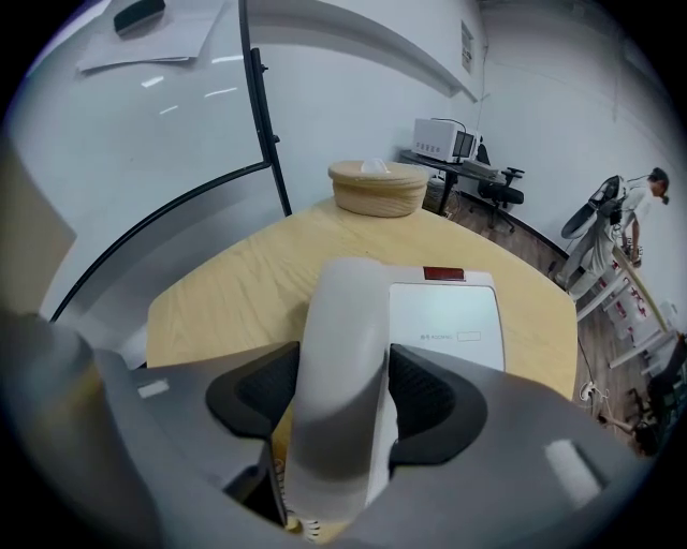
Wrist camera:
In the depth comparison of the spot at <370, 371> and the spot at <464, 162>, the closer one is the spot at <370, 371>.
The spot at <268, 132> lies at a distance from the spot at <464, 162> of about 110.4 centimetres.
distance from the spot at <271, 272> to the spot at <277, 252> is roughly 4.5 centimetres
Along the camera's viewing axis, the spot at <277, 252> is 26.6 centimetres out.
